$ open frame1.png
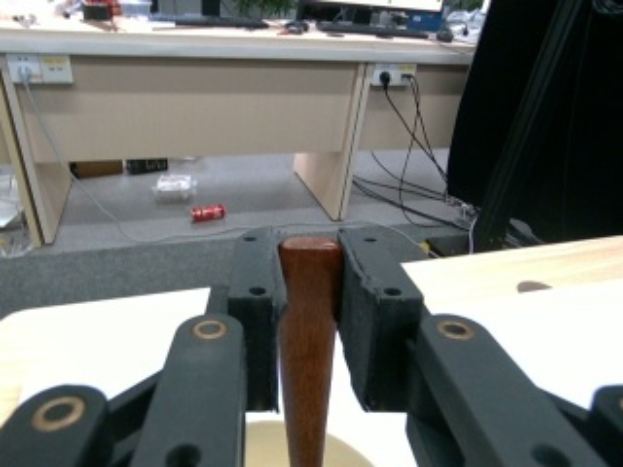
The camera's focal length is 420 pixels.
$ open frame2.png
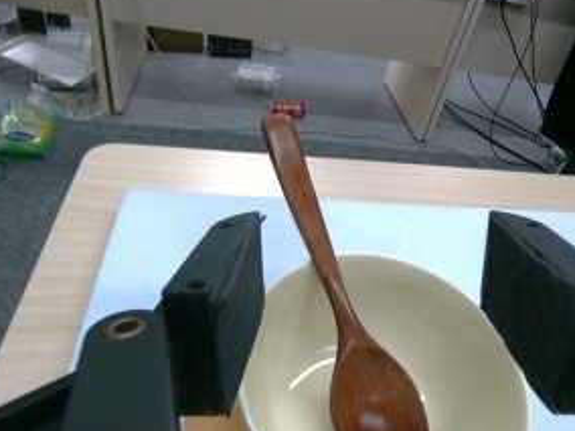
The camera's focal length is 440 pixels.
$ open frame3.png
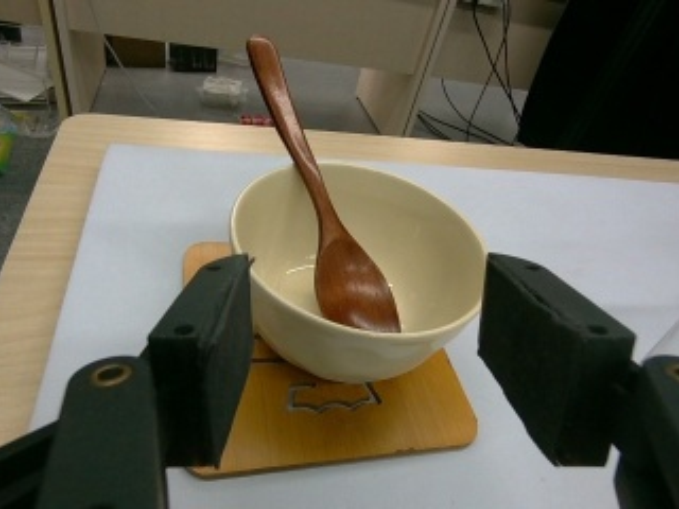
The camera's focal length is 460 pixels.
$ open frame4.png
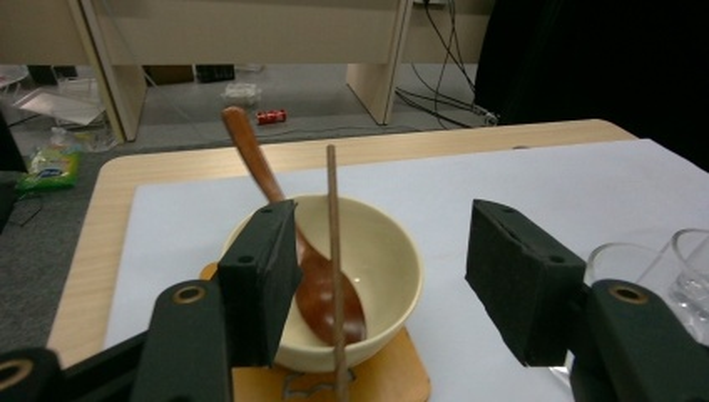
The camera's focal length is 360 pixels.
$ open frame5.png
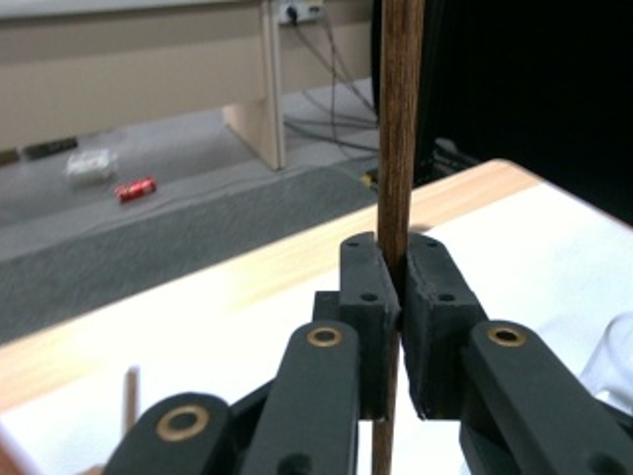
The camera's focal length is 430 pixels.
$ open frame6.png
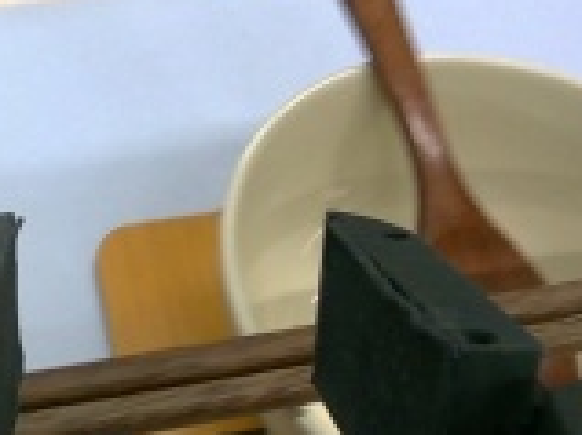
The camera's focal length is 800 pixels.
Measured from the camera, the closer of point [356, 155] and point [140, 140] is point [356, 155].
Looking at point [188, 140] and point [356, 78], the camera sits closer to point [356, 78].
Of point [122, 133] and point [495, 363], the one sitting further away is point [122, 133].
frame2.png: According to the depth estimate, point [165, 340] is 0.07 m from the camera.
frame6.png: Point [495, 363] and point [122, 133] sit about 0.21 m from each other.
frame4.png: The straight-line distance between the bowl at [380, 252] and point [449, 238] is 0.11 m.
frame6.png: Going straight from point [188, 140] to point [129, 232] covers 0.05 m.
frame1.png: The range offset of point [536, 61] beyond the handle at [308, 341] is 1.26 m.
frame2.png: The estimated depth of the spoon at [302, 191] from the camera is 0.21 m.
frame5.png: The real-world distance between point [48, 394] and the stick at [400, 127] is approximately 0.37 m.
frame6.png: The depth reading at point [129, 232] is 0.24 m.
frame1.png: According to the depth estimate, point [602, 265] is 0.56 m from the camera.
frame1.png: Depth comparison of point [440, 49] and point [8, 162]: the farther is point [440, 49].
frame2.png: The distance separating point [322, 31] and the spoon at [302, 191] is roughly 1.44 m.
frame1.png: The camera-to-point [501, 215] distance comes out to 1.58 m.
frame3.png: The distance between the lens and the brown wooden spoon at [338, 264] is 0.23 m.
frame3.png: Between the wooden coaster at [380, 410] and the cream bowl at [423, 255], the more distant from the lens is the cream bowl.
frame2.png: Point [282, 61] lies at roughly 2.23 m from the camera.
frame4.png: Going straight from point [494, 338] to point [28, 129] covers 1.98 m.
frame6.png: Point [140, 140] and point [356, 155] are 0.09 m apart.
